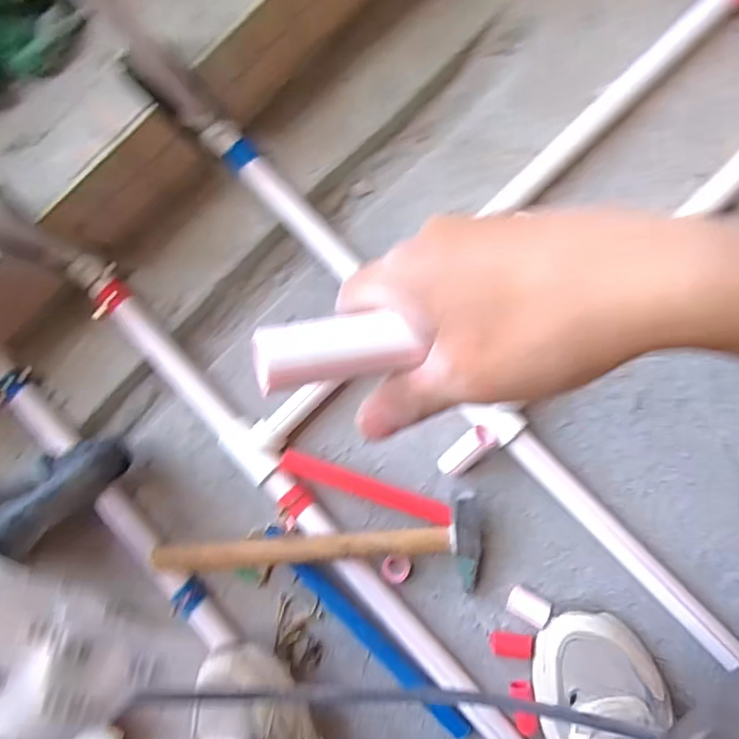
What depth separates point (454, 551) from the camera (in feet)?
1.63

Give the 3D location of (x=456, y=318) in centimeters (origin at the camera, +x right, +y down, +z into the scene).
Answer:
(3.1, -1.8, 19.2)

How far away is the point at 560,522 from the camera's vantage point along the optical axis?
0.52m

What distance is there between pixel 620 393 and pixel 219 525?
434 millimetres

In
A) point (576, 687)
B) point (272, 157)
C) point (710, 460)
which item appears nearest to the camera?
point (576, 687)

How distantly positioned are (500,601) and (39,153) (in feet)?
1.97

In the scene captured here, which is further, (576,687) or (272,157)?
(272,157)

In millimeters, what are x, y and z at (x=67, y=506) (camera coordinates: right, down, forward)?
(-244, 111, 433)

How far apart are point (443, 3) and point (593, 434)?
48.3 centimetres

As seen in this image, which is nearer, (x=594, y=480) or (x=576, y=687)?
(x=576, y=687)

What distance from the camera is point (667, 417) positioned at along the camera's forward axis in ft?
1.70

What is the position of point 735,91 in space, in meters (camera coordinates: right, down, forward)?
(0.363, -0.276, 0.532)

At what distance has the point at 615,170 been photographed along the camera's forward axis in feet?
1.78

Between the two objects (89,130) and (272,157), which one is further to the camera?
(272,157)

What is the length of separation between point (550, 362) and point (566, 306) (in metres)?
0.02

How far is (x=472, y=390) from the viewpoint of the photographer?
7.74 inches

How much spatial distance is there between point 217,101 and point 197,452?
0.36m

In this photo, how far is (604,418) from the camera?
52.6 cm

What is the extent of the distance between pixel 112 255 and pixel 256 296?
0.514 feet

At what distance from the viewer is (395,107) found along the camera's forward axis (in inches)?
23.24

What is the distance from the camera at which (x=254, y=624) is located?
0.54 metres

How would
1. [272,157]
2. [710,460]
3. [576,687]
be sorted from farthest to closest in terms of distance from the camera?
[272,157]
[710,460]
[576,687]

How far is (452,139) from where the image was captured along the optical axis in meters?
0.55
